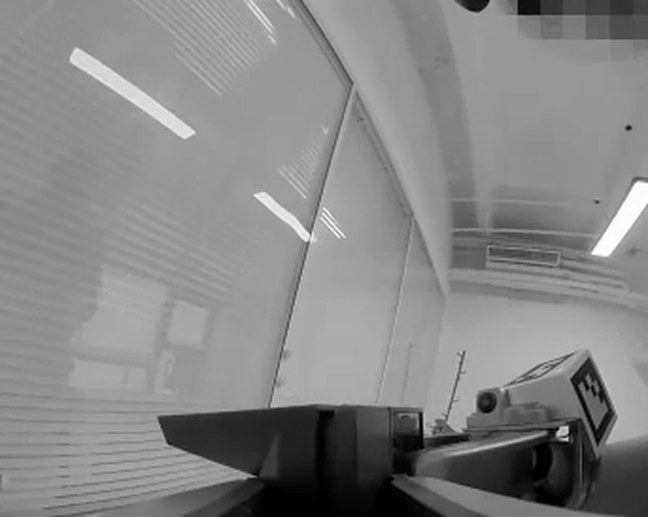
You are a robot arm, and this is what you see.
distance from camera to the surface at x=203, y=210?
About 26.3 inches

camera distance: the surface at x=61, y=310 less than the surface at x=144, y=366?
Yes

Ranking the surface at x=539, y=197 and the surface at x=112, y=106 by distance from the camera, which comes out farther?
The surface at x=539, y=197

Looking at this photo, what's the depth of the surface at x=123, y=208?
About 20.0 inches

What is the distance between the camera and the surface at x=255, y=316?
About 31.4 inches

